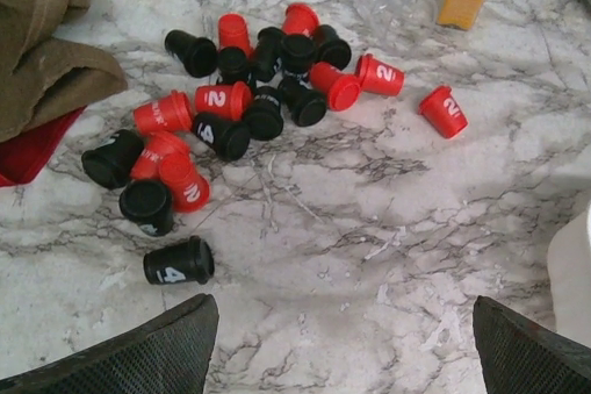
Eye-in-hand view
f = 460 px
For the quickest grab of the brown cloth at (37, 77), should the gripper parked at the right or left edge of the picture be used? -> left
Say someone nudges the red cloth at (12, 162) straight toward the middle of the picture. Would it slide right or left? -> right
